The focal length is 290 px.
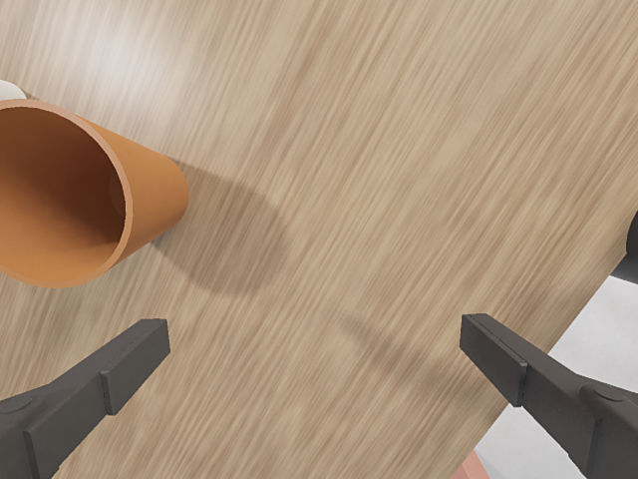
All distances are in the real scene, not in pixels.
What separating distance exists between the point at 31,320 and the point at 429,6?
35.8 cm

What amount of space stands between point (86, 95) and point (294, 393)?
26.0cm

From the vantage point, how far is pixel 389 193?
0.201 m

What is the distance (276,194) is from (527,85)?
0.585ft

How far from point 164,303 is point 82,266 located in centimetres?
8.1

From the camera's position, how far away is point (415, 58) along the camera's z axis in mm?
184

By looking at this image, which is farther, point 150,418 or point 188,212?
point 150,418

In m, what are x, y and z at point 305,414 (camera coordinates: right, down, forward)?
(-0.011, 0.144, 0.237)

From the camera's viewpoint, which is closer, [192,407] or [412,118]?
[412,118]

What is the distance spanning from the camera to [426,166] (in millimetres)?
197

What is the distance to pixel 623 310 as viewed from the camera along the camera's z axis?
1111mm

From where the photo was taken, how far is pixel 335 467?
24.7 cm

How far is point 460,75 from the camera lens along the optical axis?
186 mm

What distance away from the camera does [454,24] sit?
0.590 feet

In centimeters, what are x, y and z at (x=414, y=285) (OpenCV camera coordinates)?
(7.1, 3.4, 21.4)

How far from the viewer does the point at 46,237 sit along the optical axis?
153 millimetres

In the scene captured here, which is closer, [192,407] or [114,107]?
[114,107]
